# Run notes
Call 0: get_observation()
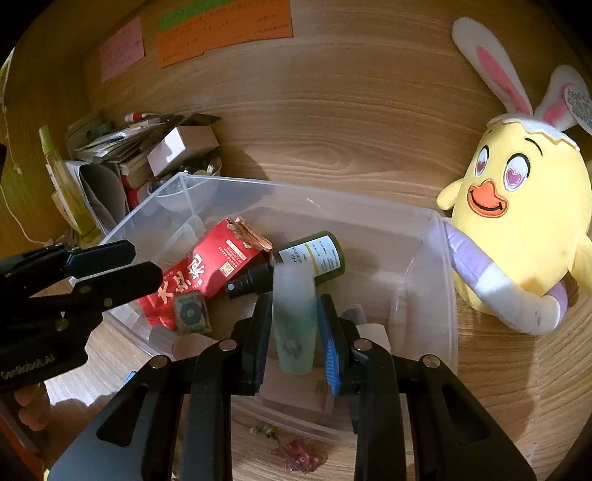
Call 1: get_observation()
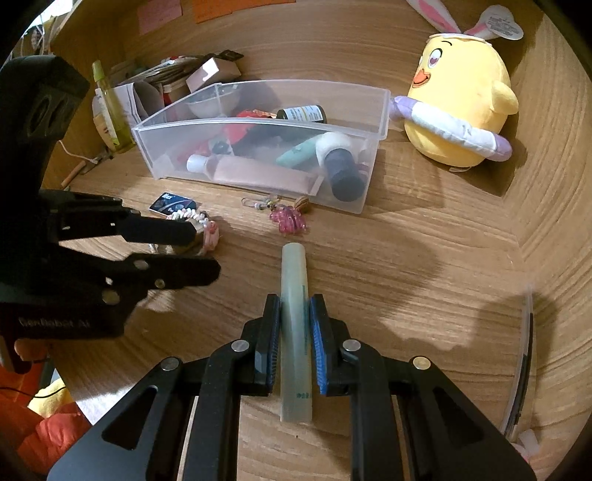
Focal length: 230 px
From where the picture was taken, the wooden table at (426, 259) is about 15 centimeters away.
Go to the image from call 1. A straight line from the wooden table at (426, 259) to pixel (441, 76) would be 19 centimeters long.
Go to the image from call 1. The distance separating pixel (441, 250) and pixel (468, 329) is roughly 7 centimeters.
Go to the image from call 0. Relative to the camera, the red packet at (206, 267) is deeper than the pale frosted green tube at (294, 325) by 8 centimeters.
